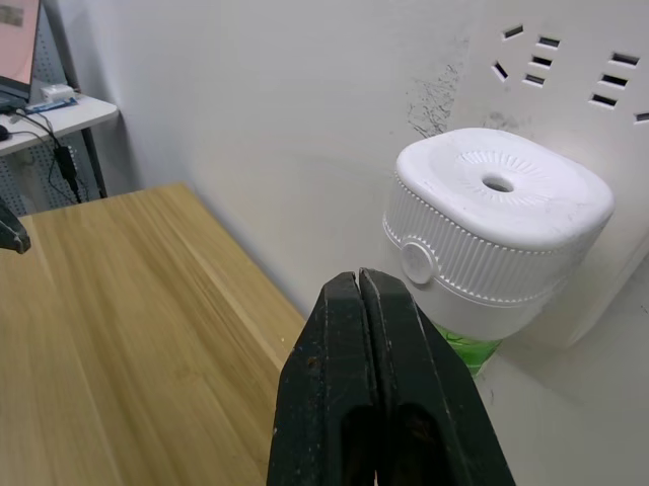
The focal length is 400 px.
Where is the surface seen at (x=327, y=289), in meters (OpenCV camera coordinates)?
(0.000, 0.009, 0.084)

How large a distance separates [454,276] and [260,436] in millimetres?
247

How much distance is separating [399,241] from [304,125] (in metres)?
0.207

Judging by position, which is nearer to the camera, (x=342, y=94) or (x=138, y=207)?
(x=342, y=94)

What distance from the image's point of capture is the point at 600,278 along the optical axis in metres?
0.141

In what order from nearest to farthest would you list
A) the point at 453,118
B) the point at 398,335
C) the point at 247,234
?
the point at 398,335 → the point at 453,118 → the point at 247,234

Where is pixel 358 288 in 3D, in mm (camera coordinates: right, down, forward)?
(7, 10, 89)

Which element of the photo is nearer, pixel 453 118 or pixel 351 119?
pixel 453 118

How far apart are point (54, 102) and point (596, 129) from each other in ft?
3.357

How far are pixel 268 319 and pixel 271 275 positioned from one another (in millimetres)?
83

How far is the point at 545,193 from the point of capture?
11.1 cm

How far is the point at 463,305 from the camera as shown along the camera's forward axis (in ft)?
0.363

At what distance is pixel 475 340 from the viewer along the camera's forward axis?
0.120m

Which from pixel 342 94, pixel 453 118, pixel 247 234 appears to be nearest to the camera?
pixel 453 118

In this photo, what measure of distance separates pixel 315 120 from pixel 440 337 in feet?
0.807

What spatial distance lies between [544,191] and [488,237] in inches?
1.11

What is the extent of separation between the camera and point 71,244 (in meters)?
0.439

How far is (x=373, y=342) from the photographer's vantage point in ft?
0.226

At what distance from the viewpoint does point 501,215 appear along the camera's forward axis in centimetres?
10.2

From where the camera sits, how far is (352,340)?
67 millimetres

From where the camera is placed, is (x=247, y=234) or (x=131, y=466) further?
(x=247, y=234)

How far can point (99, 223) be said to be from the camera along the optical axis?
0.478m

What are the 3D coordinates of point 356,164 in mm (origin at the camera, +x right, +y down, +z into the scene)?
(21, -54, 270)
